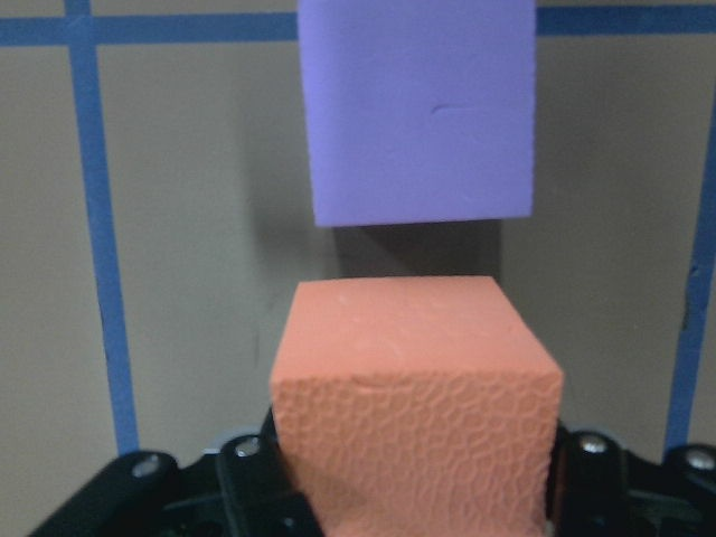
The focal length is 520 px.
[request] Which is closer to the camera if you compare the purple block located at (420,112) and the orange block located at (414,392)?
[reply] the orange block
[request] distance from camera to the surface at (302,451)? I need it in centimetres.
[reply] about 11.0 centimetres
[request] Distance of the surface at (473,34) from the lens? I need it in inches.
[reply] about 5.2 inches
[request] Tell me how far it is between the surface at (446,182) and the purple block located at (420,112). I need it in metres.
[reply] about 0.020 metres
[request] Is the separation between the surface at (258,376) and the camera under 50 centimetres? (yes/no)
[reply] yes
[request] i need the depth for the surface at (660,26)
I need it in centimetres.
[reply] about 19.1 centimetres
